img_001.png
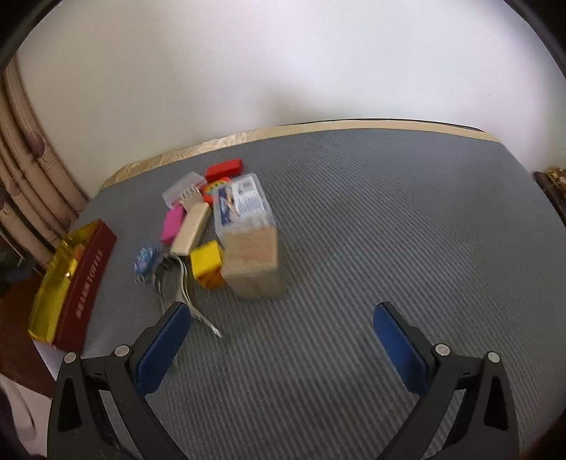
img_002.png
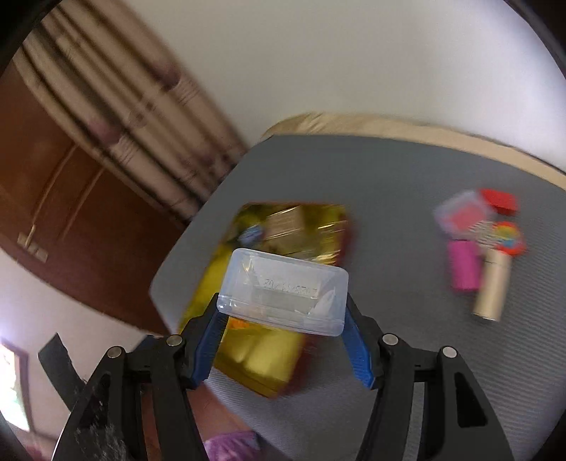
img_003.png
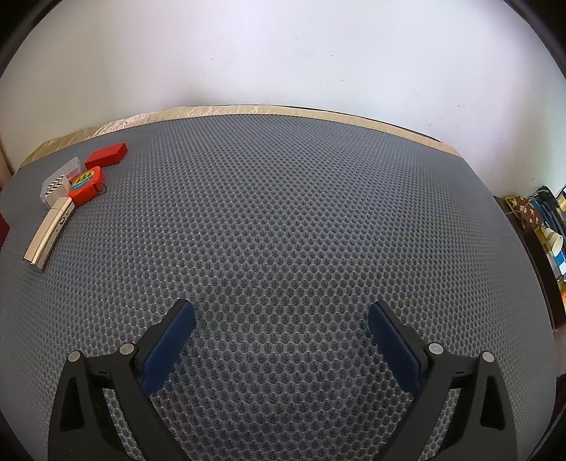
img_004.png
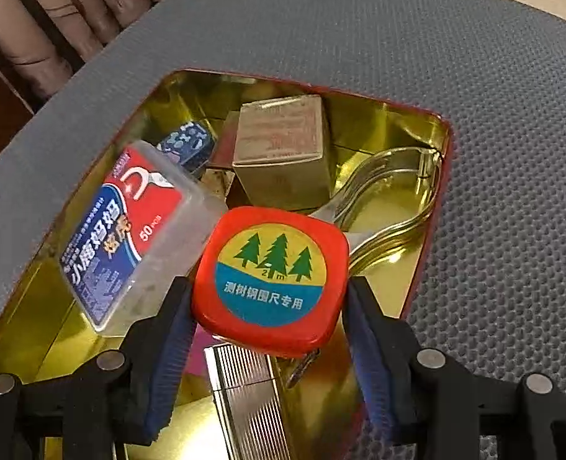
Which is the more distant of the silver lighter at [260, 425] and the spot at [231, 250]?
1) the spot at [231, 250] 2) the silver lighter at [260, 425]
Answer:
2
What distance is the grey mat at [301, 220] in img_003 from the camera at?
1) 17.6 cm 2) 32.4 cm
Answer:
1
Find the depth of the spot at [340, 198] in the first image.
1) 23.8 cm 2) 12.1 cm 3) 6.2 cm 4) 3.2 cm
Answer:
1
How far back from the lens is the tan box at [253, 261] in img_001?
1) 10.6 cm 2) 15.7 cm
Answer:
2
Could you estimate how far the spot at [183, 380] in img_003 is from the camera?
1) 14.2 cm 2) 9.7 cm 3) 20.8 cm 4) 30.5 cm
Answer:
2
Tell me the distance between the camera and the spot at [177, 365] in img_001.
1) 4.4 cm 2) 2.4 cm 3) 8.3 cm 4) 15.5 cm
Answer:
4
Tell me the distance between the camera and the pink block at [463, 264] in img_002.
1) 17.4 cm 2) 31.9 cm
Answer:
1
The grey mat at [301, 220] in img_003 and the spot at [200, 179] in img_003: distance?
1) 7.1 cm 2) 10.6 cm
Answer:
2
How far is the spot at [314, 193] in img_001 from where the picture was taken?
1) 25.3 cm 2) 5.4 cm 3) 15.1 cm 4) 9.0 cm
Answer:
1
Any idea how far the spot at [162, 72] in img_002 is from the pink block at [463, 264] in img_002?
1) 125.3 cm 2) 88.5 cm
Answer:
2
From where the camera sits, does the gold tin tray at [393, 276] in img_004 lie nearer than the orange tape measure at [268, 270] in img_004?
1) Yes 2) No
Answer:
2
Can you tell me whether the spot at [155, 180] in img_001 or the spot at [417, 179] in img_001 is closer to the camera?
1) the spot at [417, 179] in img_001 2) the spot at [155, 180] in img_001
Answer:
1
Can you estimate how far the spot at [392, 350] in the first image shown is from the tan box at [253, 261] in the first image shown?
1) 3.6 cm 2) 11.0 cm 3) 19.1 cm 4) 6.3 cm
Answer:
2
